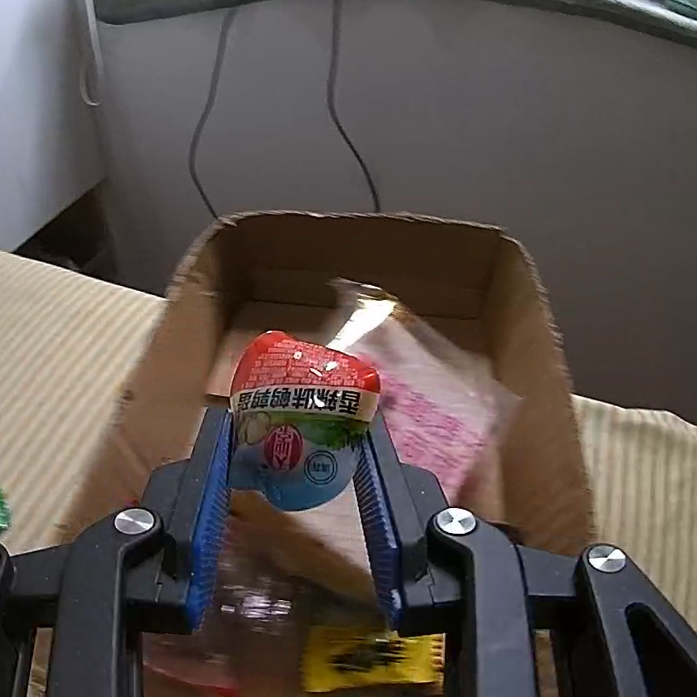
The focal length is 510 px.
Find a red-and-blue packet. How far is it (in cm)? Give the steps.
Pixel: (303, 415)
Edge pixels: (266, 499), (322, 345)
Apparent size = sqrt((322 - 266)**2 + (499 - 345)**2) = 164 px
True size ~ 3.8 cm
Distance from the camera = focal length * true size / apparent size = 510 * 3.8 / 164 = 11.8 cm
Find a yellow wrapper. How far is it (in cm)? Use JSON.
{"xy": [372, 664], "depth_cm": 14.2}
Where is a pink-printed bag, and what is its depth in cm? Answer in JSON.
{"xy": [438, 428], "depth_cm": 18.3}
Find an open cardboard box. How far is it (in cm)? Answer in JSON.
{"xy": [550, 370], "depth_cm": 19.6}
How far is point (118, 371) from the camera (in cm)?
28.4
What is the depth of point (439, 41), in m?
0.43
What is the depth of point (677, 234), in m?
0.43
